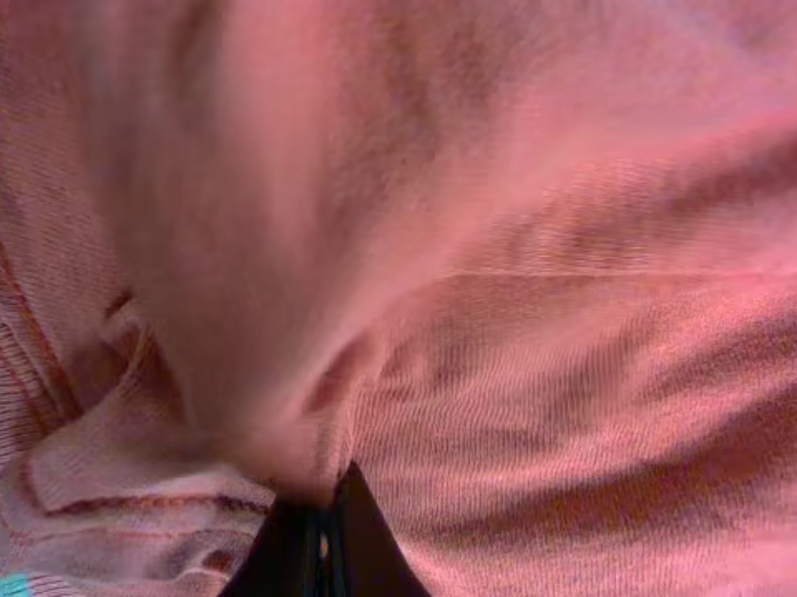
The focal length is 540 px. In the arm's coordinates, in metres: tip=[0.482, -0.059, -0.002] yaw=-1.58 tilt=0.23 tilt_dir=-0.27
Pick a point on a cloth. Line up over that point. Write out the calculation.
Cloth: pixel (268, 239)
Spot straight below the gripper: (325, 488)
Gap right in the image ≈ -0.009 m
Gap up in the image ≈ 0.045 m
Image right, in the arm's axes = (cos(yaw), sin(yaw)) = (cos(-1.58), sin(-1.58)) = (-0.009, -1.000)
Image up, in the arm's axes = (-sin(yaw), cos(yaw)) = (1.000, -0.009)
Move = gap right × image right + gap up × image up = -0.009 × (-0.009, -1.000) + 0.045 × (1.000, -0.009) = (0.045, 0.009) m
New position = tip + move = (0.482, -0.059) + (0.045, 0.009) = (0.527, -0.050) m
Length of the move = √(0.045² + 0.009²) = 0.046 m
Lined up before moving (within 0.02 m)? 0.046 ≥ 0.02, so no
